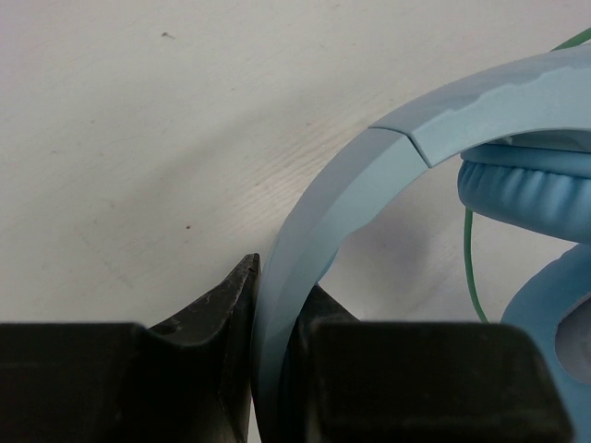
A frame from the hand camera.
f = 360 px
**Estimate the camera's range to the headband at 369,174.**
Maybe 80 millimeters.

**Estimate the camera's range to point 151,253.**
Maybe 279 millimeters.

**Estimate the camera's range to point 565,144.**
Maybe 88 millimeters.

**Estimate the camera's range to point 554,123.**
Maybe 77 millimeters.

**Estimate the camera's range to point 223,147.**
Maybe 285 millimeters.

